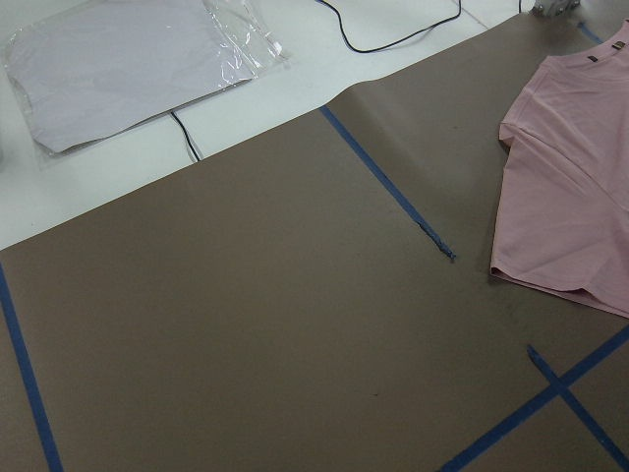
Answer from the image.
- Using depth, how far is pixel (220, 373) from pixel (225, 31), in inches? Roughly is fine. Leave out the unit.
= 25
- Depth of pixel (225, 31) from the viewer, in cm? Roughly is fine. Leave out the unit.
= 80
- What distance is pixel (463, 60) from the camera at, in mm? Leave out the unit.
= 615
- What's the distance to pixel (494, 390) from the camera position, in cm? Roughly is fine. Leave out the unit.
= 41
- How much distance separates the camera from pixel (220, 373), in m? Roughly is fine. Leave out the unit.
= 0.41
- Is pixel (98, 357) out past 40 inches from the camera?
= No
